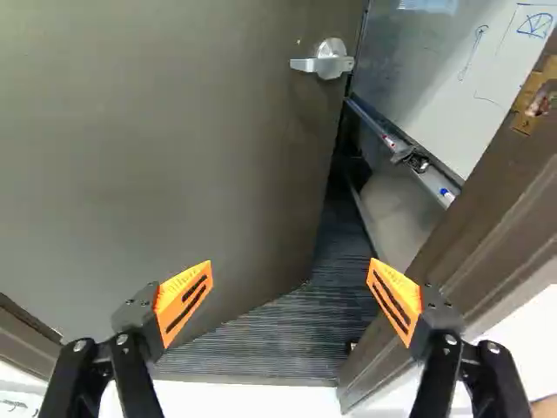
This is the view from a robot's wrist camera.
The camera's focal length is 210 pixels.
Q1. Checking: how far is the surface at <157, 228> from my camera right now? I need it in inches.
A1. Around 21.2 in.

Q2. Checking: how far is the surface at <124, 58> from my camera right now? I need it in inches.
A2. Around 13.2 in.

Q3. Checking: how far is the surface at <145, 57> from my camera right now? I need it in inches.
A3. Around 13.7 in.

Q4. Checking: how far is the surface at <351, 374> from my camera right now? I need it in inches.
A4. Around 25.0 in.

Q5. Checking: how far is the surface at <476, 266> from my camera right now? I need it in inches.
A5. Around 10.1 in.

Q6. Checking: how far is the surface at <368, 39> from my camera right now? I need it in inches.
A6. Around 54.4 in.

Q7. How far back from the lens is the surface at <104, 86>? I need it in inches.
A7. Around 13.5 in.

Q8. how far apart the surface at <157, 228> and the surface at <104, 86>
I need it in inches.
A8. Around 12.5 in.

